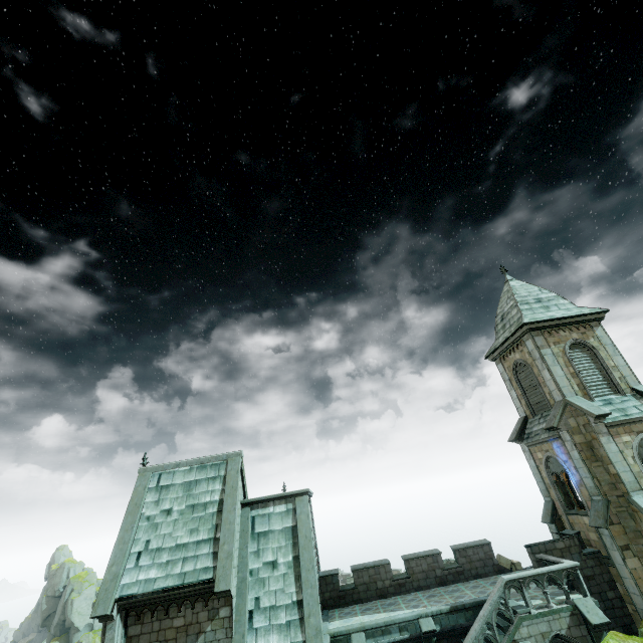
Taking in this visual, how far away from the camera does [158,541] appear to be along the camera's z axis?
48.7 feet

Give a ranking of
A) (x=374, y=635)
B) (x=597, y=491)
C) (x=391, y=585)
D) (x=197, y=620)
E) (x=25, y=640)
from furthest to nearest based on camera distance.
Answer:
1. (x=25, y=640)
2. (x=391, y=585)
3. (x=597, y=491)
4. (x=374, y=635)
5. (x=197, y=620)

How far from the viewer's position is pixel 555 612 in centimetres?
1352

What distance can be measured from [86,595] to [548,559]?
7927cm

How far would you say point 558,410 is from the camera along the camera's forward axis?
18344 mm

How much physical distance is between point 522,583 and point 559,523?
24.4ft

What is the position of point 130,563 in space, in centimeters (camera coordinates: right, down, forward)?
(-845, 1066, 1419)

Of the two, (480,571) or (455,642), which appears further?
(480,571)

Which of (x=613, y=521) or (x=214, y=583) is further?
(x=613, y=521)

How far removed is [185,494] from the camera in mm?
16453

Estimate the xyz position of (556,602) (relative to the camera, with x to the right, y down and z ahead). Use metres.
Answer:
(10.23, 12.24, 14.02)

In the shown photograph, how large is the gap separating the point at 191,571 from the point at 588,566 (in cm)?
1953

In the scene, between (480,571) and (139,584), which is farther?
(480,571)

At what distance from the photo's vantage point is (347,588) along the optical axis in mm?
18922

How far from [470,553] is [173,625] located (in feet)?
54.5

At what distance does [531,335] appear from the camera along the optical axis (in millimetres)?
20625

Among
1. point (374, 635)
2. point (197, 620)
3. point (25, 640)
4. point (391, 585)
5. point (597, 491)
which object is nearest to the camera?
point (197, 620)

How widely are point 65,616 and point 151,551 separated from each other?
70.2 metres

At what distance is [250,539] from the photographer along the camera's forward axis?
15859 millimetres

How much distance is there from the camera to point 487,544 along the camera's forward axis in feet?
65.2

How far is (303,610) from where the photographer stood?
44.1 feet

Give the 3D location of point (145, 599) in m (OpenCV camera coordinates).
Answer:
(-7.22, 11.37, 13.16)

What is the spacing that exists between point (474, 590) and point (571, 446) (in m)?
9.38
